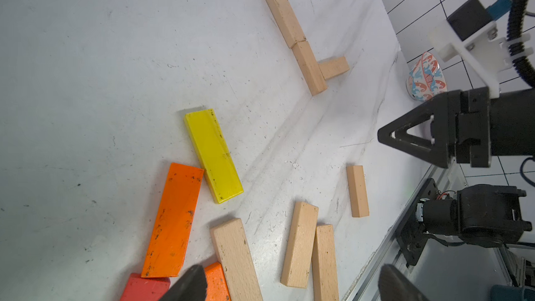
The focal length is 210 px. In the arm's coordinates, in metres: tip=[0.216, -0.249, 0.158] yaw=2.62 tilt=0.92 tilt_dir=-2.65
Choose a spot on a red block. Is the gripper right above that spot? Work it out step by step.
Red block: pixel (143, 292)
Where the gripper would land: (205, 243)
Error right in the picture: about -0.047 m
Error up in the picture: about -0.029 m
Picture right, in the arm's axes = (cos(yaw), sin(yaw)) = (cos(2.62), sin(2.62)) = (-0.867, 0.498)
Picture up, in the arm's axes = (-sin(yaw), cos(yaw)) = (-0.498, -0.867)
Move = error right * picture right + error up * picture up = -0.047 * (-0.867, 0.498) + (-0.029) * (-0.498, -0.867) = (0.055, 0.002) m
Goal = tip + move = (0.216, -0.249) + (0.055, 0.002) = (0.271, -0.247) m
Length of the move = sqrt(0.055^2 + 0.002^2) = 0.055 m
Lined up (within 0.02 m)? 0.055 >= 0.02, so no
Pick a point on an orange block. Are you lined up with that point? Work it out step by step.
Orange block: pixel (166, 253)
Where the gripper would land: (205, 243)
Error right in the picture: about -0.035 m
Error up in the picture: about -0.004 m
Picture right, in the arm's axes = (cos(yaw), sin(yaw)) = (cos(2.62), sin(2.62)) = (-0.867, 0.498)
Picture up, in the arm's axes = (-sin(yaw), cos(yaw)) = (-0.498, -0.867)
Move = error right * picture right + error up * picture up = -0.035 * (-0.867, 0.498) + (-0.004) * (-0.498, -0.867) = (0.032, -0.014) m
Goal = tip + move = (0.216, -0.249) + (0.032, -0.014) = (0.248, -0.263) m
Length of the move = sqrt(0.032^2 + (-0.014)^2) = 0.035 m
Lined up (within 0.02 m)? 0.035 >= 0.02, so no
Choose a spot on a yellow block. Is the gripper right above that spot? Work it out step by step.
Yellow block: pixel (209, 144)
Where the gripper would land: (205, 243)
Error right in the picture: about -0.009 m
Error up in the picture: about 0.090 m
Picture right, in the arm's axes = (cos(yaw), sin(yaw)) = (cos(2.62), sin(2.62)) = (-0.867, 0.498)
Picture up, in the arm's axes = (-sin(yaw), cos(yaw)) = (-0.498, -0.867)
Move = error right * picture right + error up * picture up = -0.009 * (-0.867, 0.498) + 0.090 * (-0.498, -0.867) = (-0.037, -0.083) m
Goal = tip + move = (0.216, -0.249) + (-0.037, -0.083) = (0.179, -0.332) m
Length of the move = sqrt((-0.037)^2 + (-0.083)^2) = 0.091 m
Lined up (within 0.02 m)? 0.091 >= 0.02, so no
